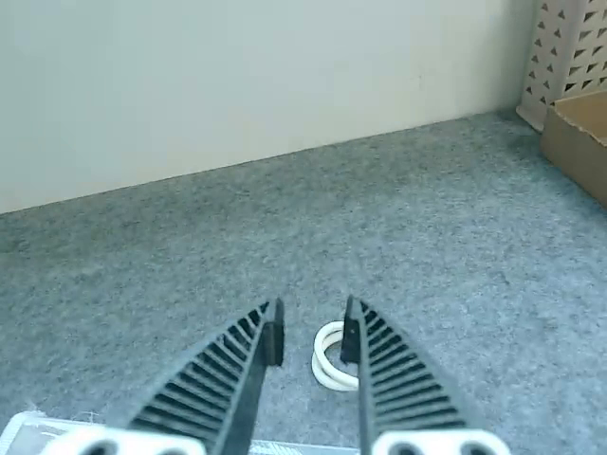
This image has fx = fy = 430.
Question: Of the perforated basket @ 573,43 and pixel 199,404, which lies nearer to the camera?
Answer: Pixel 199,404

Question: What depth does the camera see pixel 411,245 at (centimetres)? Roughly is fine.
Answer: 35 cm

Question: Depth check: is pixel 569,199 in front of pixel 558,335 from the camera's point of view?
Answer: Nope

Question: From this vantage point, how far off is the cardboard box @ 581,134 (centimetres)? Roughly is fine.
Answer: 36 cm

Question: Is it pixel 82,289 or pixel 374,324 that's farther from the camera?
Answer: Pixel 82,289

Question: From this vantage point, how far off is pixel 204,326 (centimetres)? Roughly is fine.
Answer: 31 cm

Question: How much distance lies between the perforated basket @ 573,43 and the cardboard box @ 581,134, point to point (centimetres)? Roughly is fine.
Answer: 9 cm

